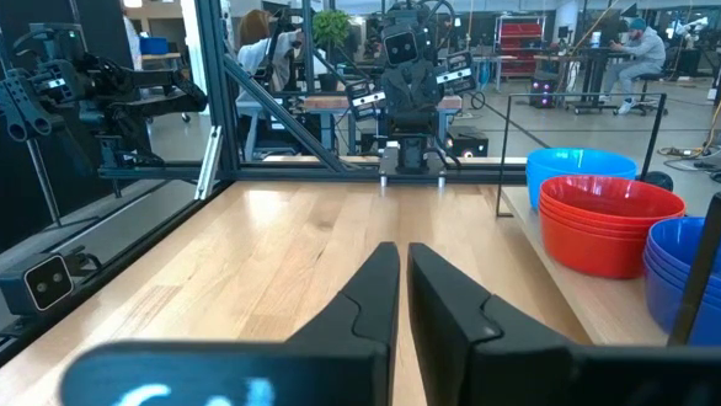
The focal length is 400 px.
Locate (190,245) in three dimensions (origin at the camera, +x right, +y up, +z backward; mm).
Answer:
(-225, -56, -531)

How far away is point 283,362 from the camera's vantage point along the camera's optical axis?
0.03m

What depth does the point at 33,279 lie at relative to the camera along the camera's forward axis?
0.36 m

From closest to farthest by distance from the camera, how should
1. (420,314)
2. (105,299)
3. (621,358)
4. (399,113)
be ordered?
1. (621,358)
2. (420,314)
3. (105,299)
4. (399,113)

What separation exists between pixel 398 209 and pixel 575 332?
329 mm

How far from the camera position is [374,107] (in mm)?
614

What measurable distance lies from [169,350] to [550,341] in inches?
1.92

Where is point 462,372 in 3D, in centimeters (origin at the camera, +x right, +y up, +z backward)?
(1.7, -2.8, -6.7)

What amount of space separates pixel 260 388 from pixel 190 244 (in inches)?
21.52

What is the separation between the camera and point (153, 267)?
481 millimetres

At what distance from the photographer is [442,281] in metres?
0.08

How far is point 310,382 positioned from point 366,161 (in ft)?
2.43

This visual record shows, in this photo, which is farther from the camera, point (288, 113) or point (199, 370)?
point (288, 113)

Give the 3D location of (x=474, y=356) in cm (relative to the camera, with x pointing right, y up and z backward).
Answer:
(1.7, -2.4, -6.1)

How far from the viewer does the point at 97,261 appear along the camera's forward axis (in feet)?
1.47

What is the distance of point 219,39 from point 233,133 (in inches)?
6.17

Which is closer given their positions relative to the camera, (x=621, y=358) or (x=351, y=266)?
(x=621, y=358)

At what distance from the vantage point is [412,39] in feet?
1.94

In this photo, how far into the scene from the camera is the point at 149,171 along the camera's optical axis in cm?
75.9

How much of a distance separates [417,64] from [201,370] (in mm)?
606

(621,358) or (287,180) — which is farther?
(287,180)

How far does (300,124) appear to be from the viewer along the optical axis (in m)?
0.71

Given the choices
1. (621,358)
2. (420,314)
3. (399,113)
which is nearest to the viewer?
(621,358)
